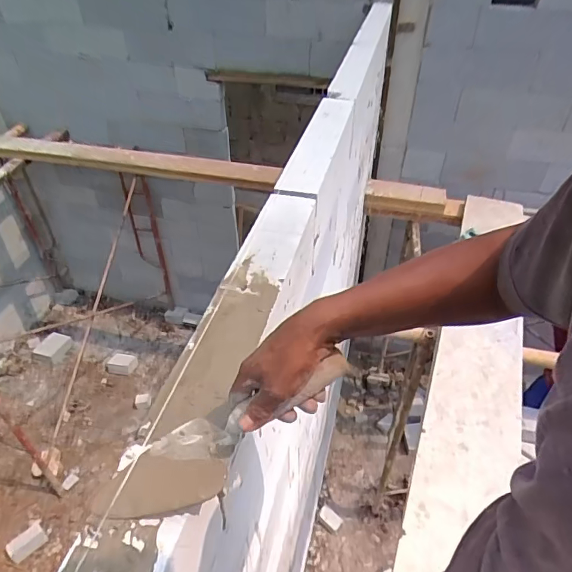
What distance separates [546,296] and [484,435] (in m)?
1.411

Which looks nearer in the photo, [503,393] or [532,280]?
[532,280]

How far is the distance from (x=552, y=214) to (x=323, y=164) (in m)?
1.019

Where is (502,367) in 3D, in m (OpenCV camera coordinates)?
(0.815, 0.307, 1.742)

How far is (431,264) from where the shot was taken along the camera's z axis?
0.435m

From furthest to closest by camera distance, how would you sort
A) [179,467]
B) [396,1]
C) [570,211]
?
[396,1]
[179,467]
[570,211]

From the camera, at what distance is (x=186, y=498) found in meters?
0.486

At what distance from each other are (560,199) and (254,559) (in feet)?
3.132

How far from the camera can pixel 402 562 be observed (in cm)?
127.8

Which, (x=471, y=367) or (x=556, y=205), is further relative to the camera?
(x=471, y=367)

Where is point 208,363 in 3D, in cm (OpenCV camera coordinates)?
(-10.9, 10.9, 65.2)

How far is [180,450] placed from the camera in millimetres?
520

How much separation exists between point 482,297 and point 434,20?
2563mm

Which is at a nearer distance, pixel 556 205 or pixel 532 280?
pixel 556 205

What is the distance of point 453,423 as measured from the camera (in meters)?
1.616

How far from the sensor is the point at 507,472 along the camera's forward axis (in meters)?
1.487

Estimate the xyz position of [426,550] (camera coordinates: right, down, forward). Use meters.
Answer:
(0.394, 0.740, 1.297)

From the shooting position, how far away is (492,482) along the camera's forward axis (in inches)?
58.03

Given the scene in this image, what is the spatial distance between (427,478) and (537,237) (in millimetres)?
1324

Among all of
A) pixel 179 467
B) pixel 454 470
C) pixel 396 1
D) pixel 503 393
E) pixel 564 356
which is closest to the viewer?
pixel 564 356

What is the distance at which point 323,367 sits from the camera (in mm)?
468

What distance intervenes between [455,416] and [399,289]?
1.416 metres

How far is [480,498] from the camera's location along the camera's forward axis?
4.695 ft
